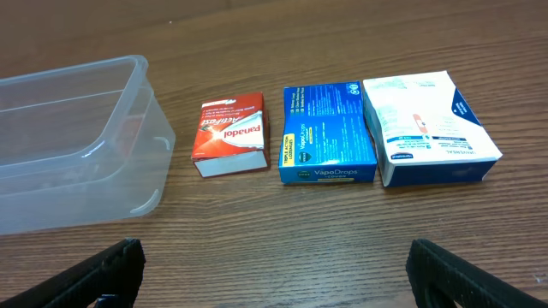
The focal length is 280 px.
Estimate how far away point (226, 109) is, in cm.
30.2
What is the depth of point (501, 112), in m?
0.272
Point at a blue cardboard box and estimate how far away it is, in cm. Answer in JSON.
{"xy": [326, 151], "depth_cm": 24.0}
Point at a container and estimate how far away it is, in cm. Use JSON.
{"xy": [84, 107], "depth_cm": 30.5}
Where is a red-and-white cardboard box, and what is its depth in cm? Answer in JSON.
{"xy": [231, 144], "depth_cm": 26.7}
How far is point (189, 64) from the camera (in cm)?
43.9
